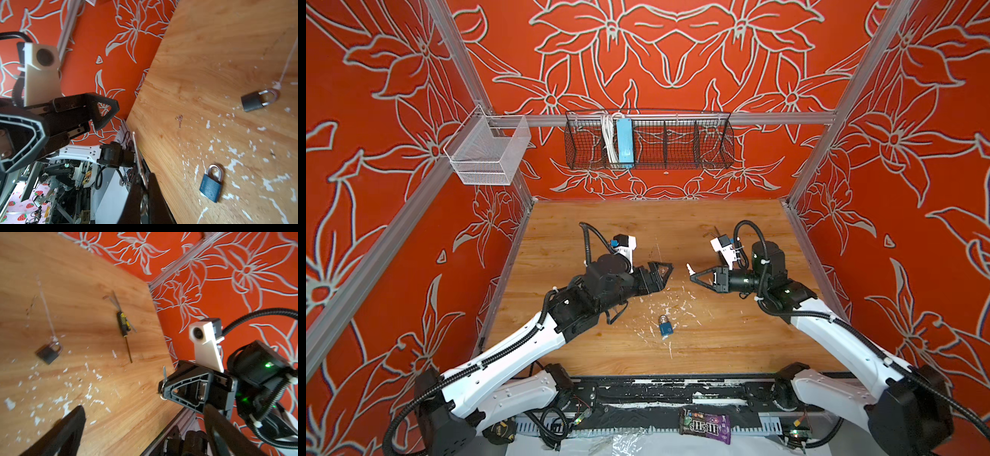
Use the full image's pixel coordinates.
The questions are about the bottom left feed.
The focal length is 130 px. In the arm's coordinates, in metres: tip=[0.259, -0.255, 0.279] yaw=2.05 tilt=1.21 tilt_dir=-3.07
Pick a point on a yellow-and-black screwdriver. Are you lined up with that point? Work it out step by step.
Yellow-and-black screwdriver: pixel (123, 324)
Where the gripper would land, going straight down: (44, 421)
Gap right in the image ≈ 0.146 m
Gap up in the image ≈ 0.297 m
Image right, in the arm's axes = (cos(yaw), sin(yaw)) = (cos(2.05), sin(2.05)) = (-0.461, 0.887)
Image up, in the arm's axes = (-sin(yaw), cos(yaw)) = (-0.887, -0.461)
Move = gap right * image right + gap up * image up = 0.146 * (-0.461, 0.887) + 0.297 * (-0.887, -0.461) = (-0.331, -0.007) m
Target = tip + move = (0.259, -0.255) + (-0.331, -0.007) = (-0.072, -0.262) m
Distance to move = sqrt((-0.331)^2 + (-0.007)^2) = 0.331 m
Lined up (within 0.02 m)? 0.331 >= 0.02, so no
